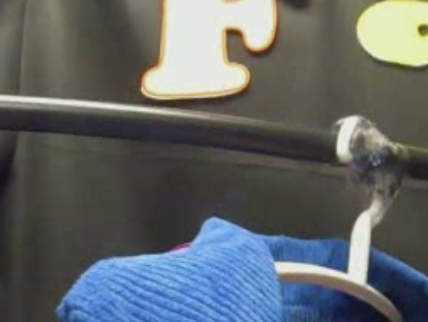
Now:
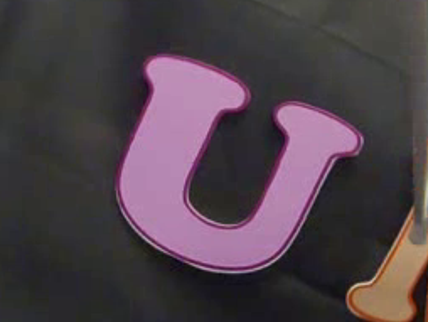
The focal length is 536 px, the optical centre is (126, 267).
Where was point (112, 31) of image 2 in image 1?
[129, 219]
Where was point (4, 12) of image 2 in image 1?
[29, 231]
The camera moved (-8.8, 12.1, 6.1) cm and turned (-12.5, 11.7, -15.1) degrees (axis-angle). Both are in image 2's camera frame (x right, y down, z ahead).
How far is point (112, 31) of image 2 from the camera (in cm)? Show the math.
Match in image 1: (129, 219)
Lens distortion: too large to triangulate
Depth ≈ 66.3 cm
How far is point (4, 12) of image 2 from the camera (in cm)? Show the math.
Match in image 1: (29, 231)
Lens distortion: too large to triangulate
Depth ≈ 67.0 cm
